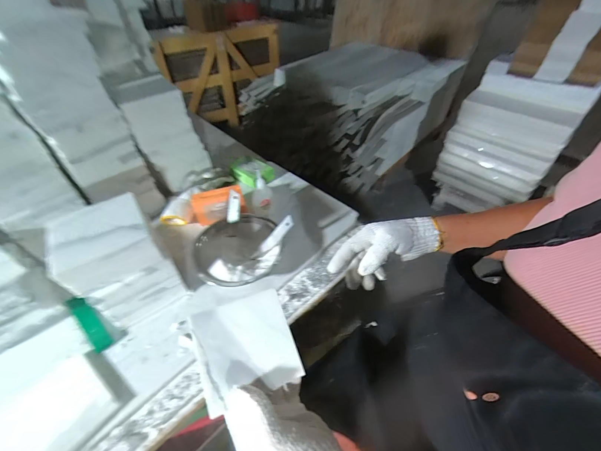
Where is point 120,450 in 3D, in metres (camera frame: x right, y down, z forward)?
(-0.204, 0.255, 0.305)

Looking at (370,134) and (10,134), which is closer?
(10,134)

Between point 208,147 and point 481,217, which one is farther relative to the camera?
point 208,147

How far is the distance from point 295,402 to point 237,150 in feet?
2.000

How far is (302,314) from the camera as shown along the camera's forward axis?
42.3 centimetres

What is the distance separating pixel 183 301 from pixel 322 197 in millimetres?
336

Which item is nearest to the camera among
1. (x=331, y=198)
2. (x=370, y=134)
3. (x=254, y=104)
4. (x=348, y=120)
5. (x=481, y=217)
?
(x=481, y=217)

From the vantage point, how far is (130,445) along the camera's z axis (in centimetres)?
31.0

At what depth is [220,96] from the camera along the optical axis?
226.9 centimetres

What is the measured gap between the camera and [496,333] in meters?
0.190

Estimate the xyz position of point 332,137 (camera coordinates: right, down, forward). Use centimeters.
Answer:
(19.3, -53.3, 162.4)

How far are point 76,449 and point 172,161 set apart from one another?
43.2 centimetres

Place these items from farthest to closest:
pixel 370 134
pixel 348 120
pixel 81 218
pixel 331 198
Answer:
pixel 348 120
pixel 370 134
pixel 331 198
pixel 81 218

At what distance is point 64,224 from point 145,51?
1.993 ft

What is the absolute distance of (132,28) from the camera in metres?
0.648

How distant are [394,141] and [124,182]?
1376mm

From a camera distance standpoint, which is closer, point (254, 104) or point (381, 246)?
point (381, 246)

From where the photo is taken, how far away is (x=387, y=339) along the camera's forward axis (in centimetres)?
48.0

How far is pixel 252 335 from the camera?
11.61 inches

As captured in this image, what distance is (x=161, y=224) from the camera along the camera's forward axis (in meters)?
0.524

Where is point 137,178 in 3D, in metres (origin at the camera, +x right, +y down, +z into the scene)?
(-0.291, -0.083, 0.480)

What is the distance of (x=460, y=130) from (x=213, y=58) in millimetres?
1475

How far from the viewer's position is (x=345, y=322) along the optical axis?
1249 millimetres
